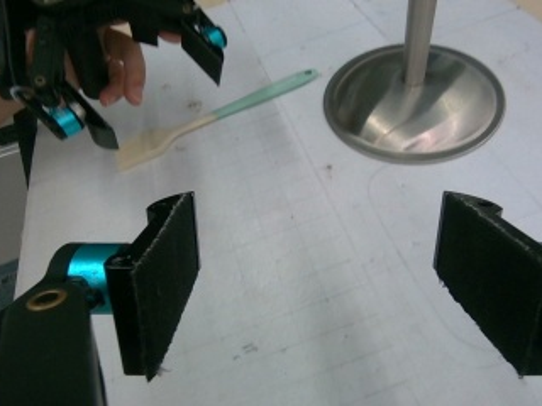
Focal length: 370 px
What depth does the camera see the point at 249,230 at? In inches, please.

10.8

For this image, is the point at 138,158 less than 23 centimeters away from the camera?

No.

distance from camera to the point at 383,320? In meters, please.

0.220

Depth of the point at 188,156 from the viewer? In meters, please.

0.328

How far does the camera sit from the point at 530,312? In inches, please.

2.7

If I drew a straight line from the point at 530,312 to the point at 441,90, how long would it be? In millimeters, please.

283

